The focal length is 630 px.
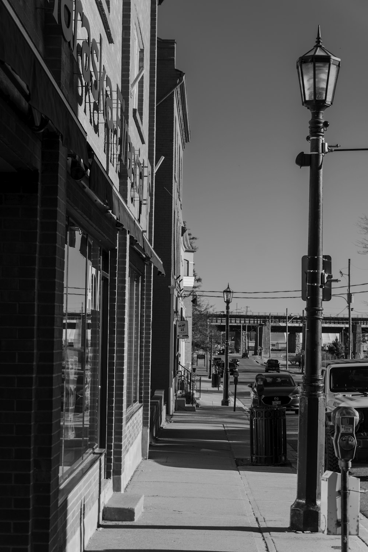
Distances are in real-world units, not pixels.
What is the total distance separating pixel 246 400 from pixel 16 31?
1202 inches

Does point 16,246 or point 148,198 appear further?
point 148,198

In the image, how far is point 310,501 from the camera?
689 centimetres

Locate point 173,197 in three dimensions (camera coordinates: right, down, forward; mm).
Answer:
(-333, -2494, 20141)

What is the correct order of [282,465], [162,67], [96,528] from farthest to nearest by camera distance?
[162,67] → [282,465] → [96,528]

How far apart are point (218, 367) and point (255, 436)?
44.4 m

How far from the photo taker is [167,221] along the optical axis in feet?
64.3

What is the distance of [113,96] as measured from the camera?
7688mm

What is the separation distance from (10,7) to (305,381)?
17.9ft

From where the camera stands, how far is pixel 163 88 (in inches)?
798

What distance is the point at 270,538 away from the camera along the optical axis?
664 centimetres

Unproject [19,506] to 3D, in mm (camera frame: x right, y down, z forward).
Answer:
(-1095, 1535, 4219)

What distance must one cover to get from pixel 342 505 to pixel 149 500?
357 cm

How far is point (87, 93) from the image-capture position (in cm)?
590

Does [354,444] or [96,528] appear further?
[96,528]

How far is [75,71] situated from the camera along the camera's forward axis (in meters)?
5.32

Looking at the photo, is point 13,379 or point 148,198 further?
point 148,198

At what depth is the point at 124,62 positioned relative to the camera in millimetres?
8797

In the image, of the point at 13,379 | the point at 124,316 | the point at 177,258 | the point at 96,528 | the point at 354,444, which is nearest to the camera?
the point at 13,379

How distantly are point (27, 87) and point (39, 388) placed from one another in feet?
6.73

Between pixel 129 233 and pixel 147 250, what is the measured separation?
1.46 meters

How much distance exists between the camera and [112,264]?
810 centimetres

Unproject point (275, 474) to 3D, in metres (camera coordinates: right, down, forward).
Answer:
(1.54, 3.35, 10.70)
